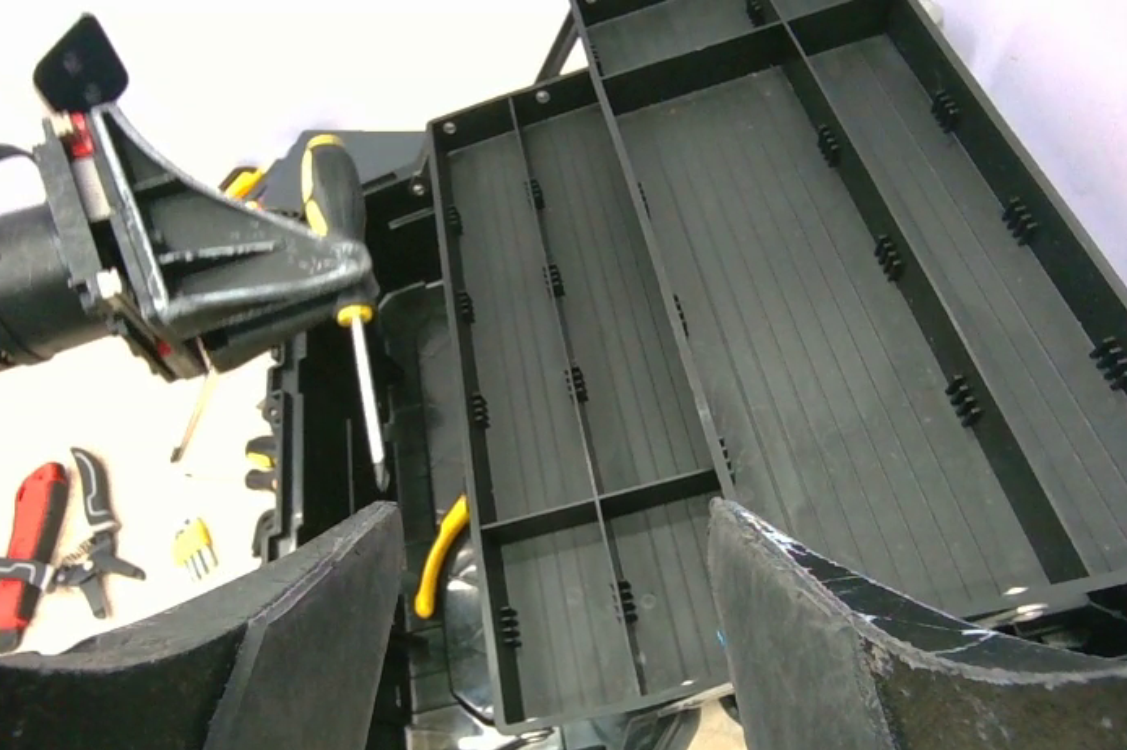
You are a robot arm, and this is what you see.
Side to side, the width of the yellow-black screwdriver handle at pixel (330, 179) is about 0.025 m.
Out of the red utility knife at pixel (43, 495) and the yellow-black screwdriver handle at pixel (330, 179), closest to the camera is the yellow-black screwdriver handle.
